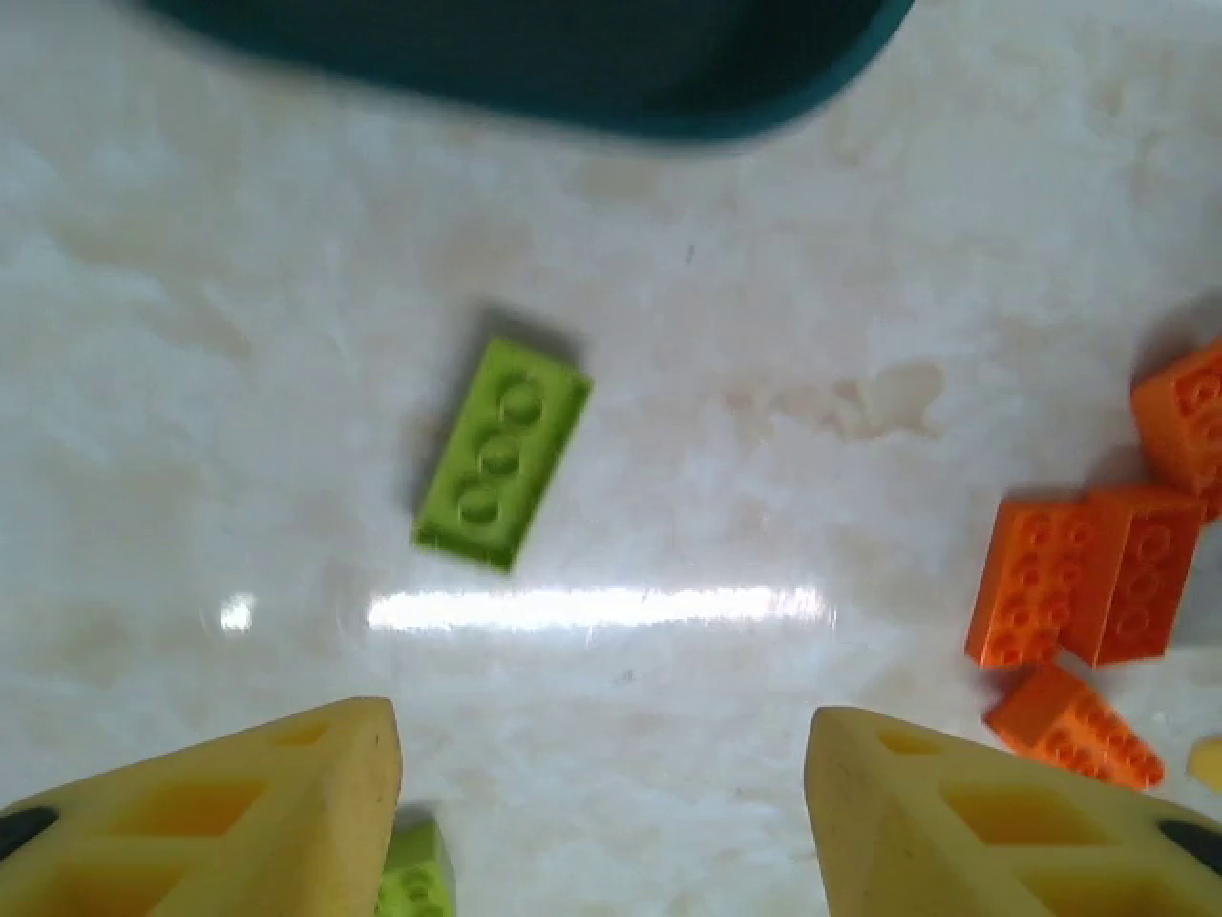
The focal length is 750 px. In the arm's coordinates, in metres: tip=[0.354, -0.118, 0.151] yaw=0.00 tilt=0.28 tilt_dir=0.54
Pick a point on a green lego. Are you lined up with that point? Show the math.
Green lego: pixel (503, 453)
Going straight down, the gripper lands at: (495, 449)
Offset right in the image ≈ 0.002 m
Offset up in the image ≈ -0.002 m
Image right, in the arm's axes = (cos(yaw), sin(yaw)) = (cos(0.00), sin(0.00)) = (1.000, 0.000)
Image up, in the arm's axes = (-sin(yaw), cos(yaw)) = (0.000, 1.000)
Move = offset right · image right + offset up · image up = 0.002 · (1.000, 0.000) + (-0.002) · (0.000, 1.000) = (0.002, -0.002) m
Target = tip + move = (0.354, -0.118) + (0.002, -0.002) = (0.356, -0.120) m
Length of the move = √(0.002² + (-0.002)²) = 0.003 m
Lined up (within 0.02 m)? 0.003 < 0.02, so yes
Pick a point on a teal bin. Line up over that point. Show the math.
Teal bin: pixel (573, 67)
Going straight down, the gripper lands at: (495, 449)
Offset right in the image ≈ 0.024 m
Offset up in the image ≈ 0.099 m
Image right, in the arm's axes = (cos(yaw), sin(yaw)) = (cos(0.00), sin(0.00)) = (1.000, 0.000)
Image up, in the arm's axes = (-sin(yaw), cos(yaw)) = (0.000, 1.000)
Move = offset right · image right + offset up · image up = 0.024 · (1.000, 0.000) + 0.099 · (0.000, 1.000) = (0.024, 0.099) m
Target = tip + move = (0.354, -0.118) + (0.024, 0.099) = (0.378, -0.019) m
Length of the move = √(0.024² + 0.099²) = 0.102 m
Lined up to begin with (within 0.02 m)? 0.102 ≥ 0.02, so no
